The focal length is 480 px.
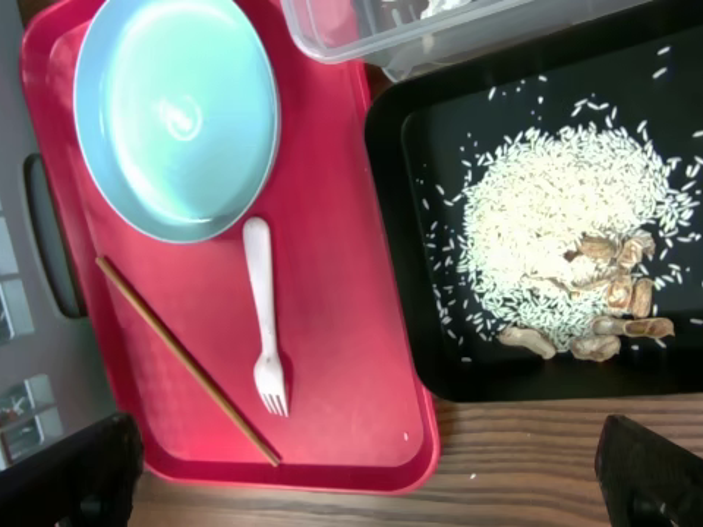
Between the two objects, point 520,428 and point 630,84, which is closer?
point 630,84

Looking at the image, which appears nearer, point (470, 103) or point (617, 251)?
point (617, 251)

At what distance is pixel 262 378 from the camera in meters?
0.374

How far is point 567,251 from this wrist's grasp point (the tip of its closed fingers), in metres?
0.214

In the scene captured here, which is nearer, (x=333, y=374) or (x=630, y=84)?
(x=630, y=84)

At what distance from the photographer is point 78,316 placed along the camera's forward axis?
43.7 centimetres

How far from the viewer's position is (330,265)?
33.7 centimetres

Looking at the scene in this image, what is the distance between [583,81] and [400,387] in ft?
0.730

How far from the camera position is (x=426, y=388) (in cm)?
28.3

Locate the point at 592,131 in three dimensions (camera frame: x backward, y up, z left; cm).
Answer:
(-25.4, 7.3, -13.2)

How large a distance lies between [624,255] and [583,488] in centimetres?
15.3

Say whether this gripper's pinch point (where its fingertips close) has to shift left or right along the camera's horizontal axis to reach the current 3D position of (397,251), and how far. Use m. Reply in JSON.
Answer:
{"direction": "right", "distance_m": 0.024}

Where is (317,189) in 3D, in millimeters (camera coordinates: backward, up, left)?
(-329, 51, 23)

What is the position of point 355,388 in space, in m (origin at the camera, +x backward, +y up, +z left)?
(-0.349, -0.092, -0.003)

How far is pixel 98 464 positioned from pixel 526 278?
0.249 m

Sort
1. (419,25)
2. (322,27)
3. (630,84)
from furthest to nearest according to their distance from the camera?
1. (630,84)
2. (322,27)
3. (419,25)

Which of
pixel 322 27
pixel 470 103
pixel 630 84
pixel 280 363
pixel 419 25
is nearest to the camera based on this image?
pixel 419 25

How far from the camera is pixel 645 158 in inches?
9.69

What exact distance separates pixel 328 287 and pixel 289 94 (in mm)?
136

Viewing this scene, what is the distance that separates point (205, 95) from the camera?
1.132 ft

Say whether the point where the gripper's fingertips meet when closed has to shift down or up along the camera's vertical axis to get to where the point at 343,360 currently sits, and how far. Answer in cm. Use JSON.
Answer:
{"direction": "down", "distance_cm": 3.7}

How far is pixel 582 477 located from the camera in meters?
0.294

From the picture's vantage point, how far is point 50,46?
399 mm

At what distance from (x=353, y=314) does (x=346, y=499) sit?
6.08 inches

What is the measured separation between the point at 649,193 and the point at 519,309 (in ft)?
0.315

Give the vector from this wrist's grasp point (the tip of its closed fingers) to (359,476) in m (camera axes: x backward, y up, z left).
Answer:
(-0.264, -0.126, -0.003)

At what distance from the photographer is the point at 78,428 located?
1.421ft
